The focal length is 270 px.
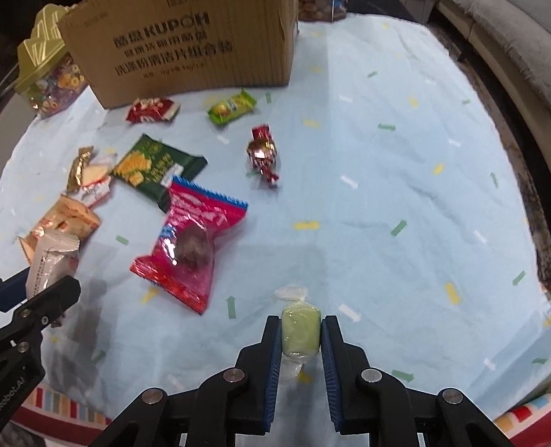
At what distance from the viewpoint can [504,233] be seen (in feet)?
0.518

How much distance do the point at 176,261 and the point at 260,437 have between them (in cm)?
11.6

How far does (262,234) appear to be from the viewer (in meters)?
0.179

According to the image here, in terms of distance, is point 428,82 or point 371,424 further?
point 428,82

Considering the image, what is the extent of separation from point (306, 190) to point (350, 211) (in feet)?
0.112

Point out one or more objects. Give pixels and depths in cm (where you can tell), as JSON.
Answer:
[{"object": "silver-grey packet", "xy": [51, 261]}, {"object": "pink-red packet", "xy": [191, 246], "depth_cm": 15.7}, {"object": "small pale green candy", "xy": [301, 329], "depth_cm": 10.9}]

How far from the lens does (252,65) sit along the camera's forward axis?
0.224 meters

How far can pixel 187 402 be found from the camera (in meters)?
0.062

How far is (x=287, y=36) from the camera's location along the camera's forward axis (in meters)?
0.204

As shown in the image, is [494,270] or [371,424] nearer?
[371,424]

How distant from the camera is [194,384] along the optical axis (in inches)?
5.50

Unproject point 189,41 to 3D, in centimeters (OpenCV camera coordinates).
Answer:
(-8.2, -16.7, 19.9)

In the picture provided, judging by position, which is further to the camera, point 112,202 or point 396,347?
point 112,202

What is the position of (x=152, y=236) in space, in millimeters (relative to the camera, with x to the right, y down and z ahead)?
(-93, 8, 189)

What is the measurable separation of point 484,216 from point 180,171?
0.238m

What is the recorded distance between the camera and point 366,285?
0.156 metres

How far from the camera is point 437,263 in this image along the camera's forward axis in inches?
6.14

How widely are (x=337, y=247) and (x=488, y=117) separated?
0.787ft
